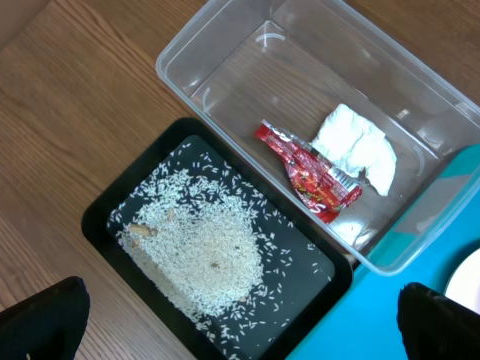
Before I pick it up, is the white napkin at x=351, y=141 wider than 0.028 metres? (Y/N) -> Y
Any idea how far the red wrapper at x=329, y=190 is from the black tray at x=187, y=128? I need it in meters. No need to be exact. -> 0.19 metres
